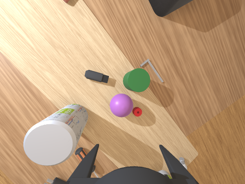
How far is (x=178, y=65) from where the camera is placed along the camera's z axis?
0.30m

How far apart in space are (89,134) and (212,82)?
407mm

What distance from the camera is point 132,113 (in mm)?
283

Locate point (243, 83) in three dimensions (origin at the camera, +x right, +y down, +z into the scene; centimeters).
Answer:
(42.1, -3.0, 35.3)

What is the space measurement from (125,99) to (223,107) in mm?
361

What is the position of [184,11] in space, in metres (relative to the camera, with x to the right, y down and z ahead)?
(0.176, -0.229, 0.291)

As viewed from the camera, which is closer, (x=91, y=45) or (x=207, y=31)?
(x=91, y=45)

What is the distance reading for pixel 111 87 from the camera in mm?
267

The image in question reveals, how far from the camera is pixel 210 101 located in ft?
1.09

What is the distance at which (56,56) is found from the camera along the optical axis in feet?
0.78

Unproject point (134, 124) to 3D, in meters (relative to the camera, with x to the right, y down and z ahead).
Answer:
(0.035, 0.092, 0.287)

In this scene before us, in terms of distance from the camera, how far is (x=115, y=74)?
0.27 m

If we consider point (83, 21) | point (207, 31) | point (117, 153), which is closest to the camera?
point (83, 21)

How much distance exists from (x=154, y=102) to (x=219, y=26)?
314 mm

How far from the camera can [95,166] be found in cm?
27.8

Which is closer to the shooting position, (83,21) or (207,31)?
(83,21)

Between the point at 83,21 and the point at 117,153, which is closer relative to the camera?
the point at 83,21

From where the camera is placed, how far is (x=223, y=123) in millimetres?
1454

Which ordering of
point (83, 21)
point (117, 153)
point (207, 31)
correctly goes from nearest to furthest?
point (83, 21)
point (117, 153)
point (207, 31)

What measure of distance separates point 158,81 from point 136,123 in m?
0.14

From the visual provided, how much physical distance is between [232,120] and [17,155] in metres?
2.25

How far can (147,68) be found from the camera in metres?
0.28

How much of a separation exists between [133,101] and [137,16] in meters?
0.23
